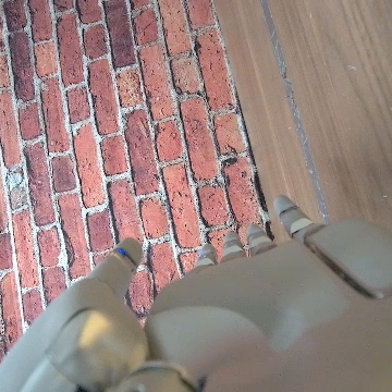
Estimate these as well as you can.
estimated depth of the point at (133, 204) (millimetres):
569
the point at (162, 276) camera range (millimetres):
548
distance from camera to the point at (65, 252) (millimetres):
584
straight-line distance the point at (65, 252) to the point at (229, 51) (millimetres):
574
